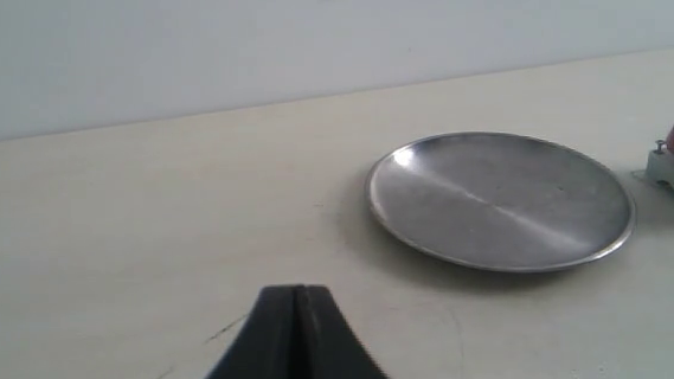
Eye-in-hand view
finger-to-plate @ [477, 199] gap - 391 millimeters
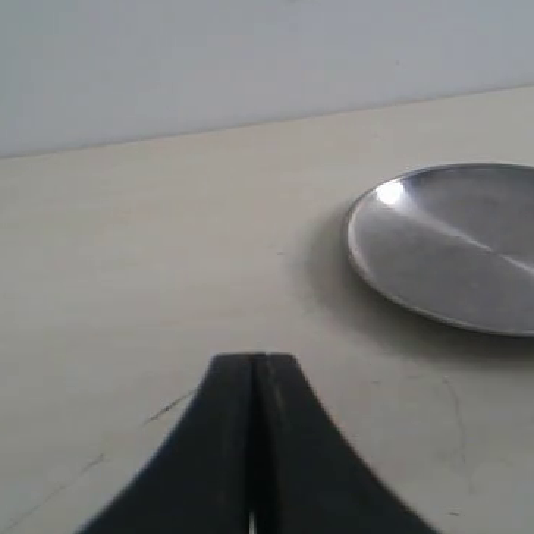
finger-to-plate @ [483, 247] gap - 391 millimeters
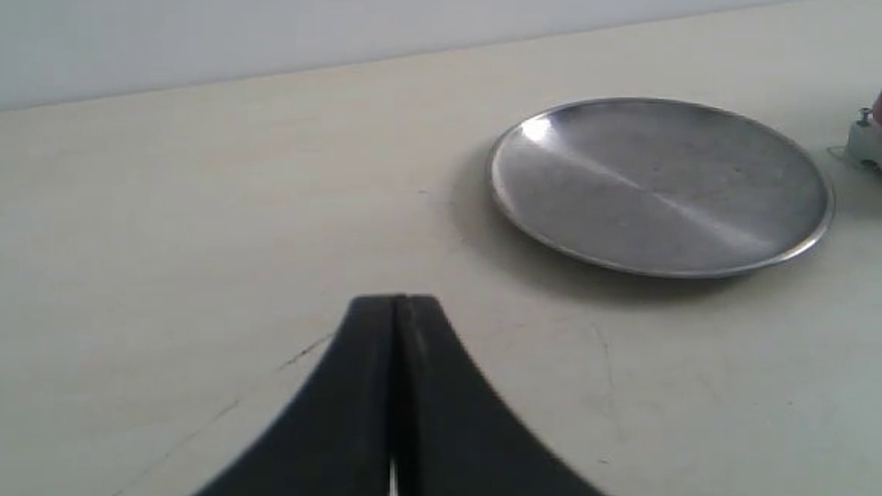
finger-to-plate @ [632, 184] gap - 391 millimeters
